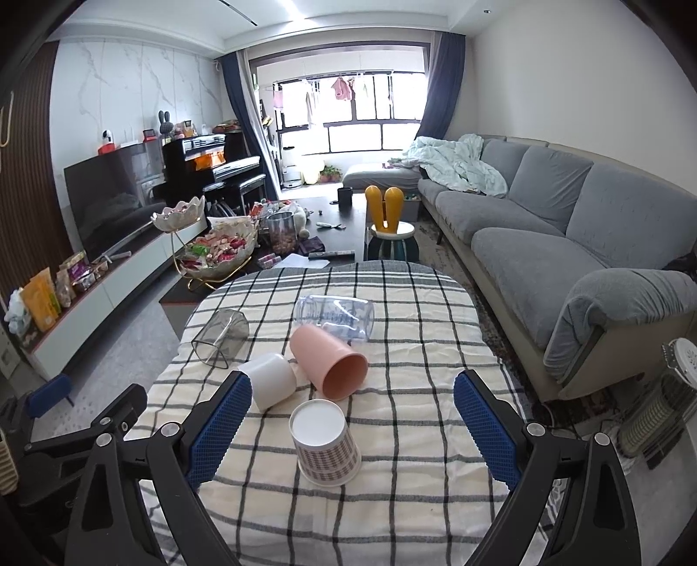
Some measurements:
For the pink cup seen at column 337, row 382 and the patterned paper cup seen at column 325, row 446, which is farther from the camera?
The pink cup.
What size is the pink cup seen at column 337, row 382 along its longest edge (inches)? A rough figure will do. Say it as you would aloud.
Five inches.
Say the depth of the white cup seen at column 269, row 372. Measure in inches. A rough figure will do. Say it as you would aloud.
Thirteen inches.
